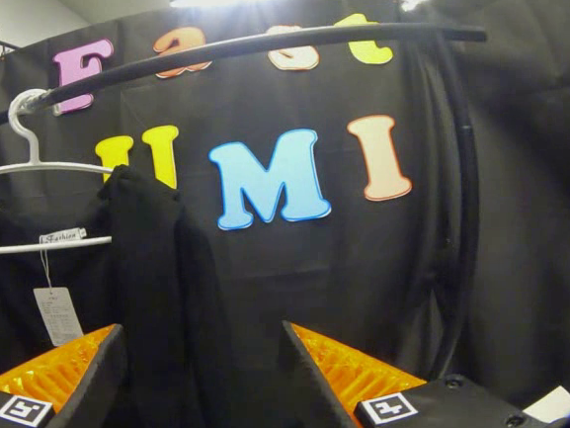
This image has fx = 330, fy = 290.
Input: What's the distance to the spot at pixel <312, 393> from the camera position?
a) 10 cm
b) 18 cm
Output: a
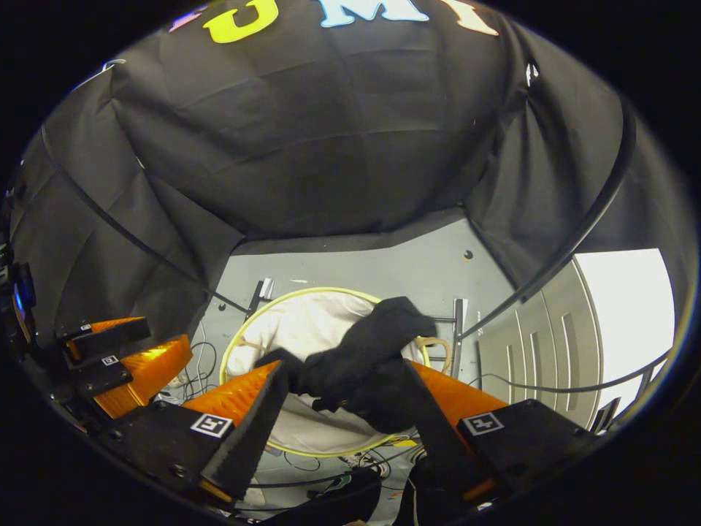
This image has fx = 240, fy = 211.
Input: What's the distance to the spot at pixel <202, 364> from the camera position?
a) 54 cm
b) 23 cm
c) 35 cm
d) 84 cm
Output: d
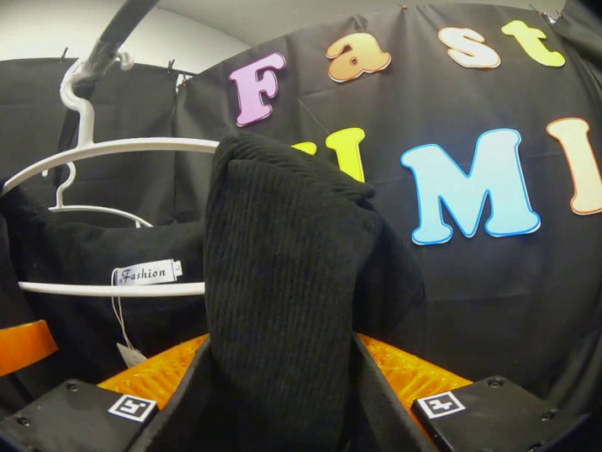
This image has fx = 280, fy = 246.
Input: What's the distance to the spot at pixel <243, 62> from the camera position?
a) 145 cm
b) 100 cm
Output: b
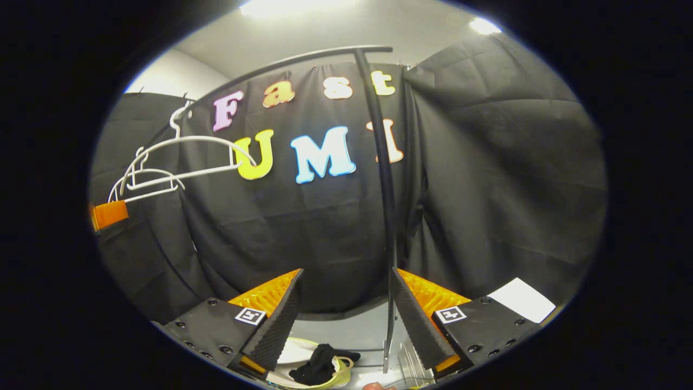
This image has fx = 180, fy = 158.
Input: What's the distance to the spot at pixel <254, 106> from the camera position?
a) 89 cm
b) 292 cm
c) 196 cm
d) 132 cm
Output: a
